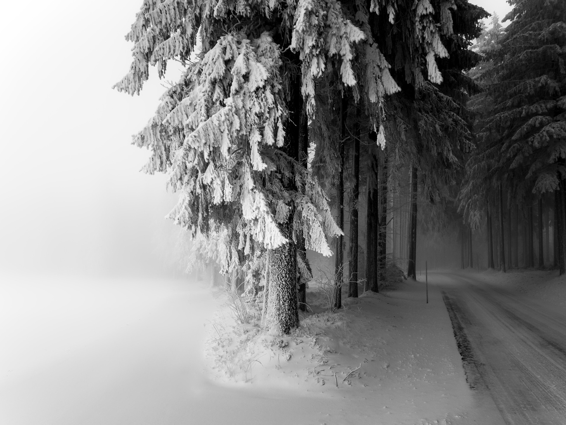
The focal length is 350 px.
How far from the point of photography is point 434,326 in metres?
8.92

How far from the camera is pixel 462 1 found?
902 centimetres

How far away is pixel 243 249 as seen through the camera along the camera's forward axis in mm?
7130

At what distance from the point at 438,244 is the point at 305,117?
39.1m

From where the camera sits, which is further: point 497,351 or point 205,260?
point 205,260

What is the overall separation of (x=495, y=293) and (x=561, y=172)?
5747 millimetres

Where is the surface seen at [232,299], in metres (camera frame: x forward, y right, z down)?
(8.64, -1.23, 2.11)

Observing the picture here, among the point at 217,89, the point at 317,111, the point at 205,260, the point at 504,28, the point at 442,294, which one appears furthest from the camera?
the point at 504,28

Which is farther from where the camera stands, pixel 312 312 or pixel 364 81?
pixel 312 312

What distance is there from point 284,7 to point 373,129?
2625 mm

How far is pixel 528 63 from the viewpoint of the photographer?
598 inches

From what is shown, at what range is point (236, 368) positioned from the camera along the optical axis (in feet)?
19.2

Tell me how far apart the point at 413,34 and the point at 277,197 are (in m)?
4.17

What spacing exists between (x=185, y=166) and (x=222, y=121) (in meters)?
1.08

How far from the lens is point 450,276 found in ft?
88.3

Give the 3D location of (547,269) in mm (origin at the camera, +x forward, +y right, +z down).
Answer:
(19785, 14940, 3211)

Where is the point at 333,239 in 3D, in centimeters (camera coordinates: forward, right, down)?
(1089, 154, 82)

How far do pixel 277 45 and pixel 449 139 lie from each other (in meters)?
6.58

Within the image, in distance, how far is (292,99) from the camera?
692 cm

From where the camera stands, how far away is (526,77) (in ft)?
51.3

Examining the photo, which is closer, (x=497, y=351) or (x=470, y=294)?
(x=497, y=351)

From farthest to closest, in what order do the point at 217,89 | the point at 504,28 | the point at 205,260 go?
the point at 504,28, the point at 205,260, the point at 217,89

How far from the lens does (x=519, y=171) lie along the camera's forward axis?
54.9 feet
